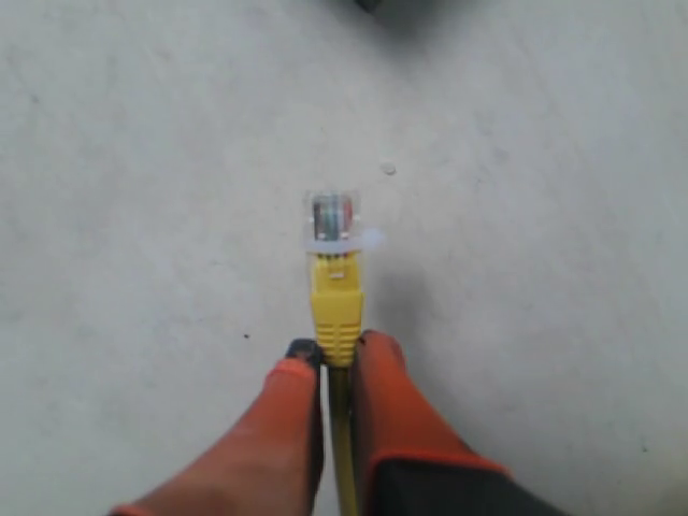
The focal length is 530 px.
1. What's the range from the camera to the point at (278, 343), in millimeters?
Close to 157 millimeters.
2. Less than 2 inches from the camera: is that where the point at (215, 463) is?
No.
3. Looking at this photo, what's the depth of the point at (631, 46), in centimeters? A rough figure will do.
Around 14 centimeters.
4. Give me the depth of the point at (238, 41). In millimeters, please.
The depth is 135 millimeters.
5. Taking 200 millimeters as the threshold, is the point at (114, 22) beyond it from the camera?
No.
